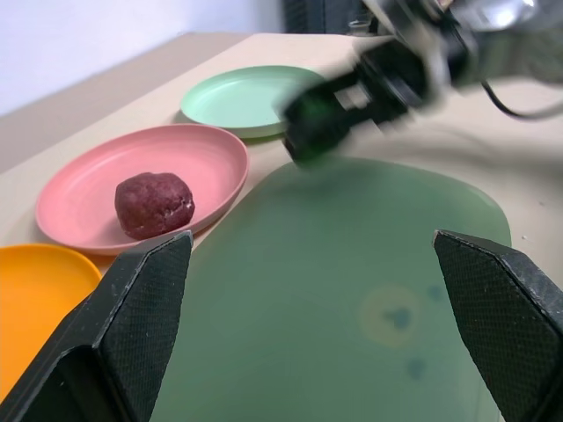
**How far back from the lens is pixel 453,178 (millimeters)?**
309 millimeters from the camera.

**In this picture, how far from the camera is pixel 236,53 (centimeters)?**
70.4 centimeters from the camera.

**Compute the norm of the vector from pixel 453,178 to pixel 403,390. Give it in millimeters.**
The distance is about 201 millimeters.

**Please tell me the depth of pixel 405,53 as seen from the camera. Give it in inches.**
9.7 inches.

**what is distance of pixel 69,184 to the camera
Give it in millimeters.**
Somewhere near 348 millimeters.

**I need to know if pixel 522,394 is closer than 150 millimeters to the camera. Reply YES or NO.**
YES

